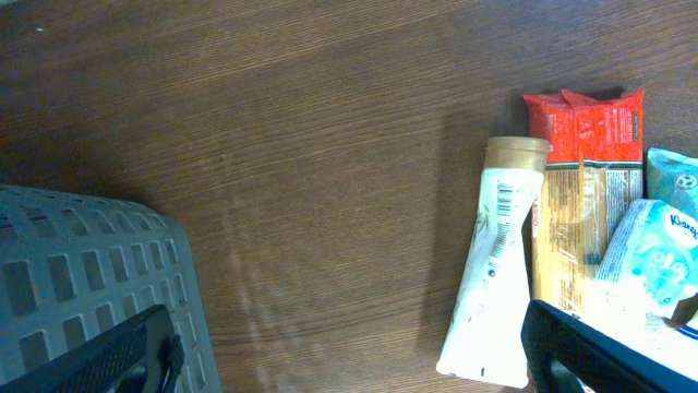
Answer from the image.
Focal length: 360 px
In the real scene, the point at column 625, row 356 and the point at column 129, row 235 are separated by 28.9 centimetres, point to point.
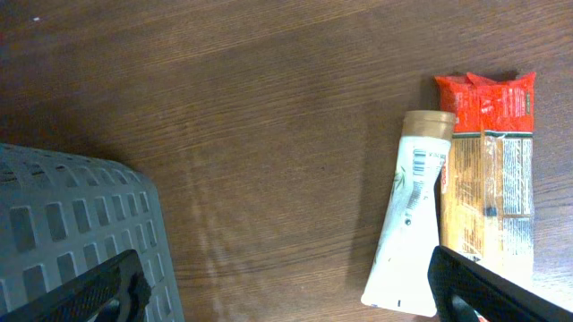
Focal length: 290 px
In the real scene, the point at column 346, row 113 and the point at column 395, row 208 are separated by 12.0 centimetres, point to point.
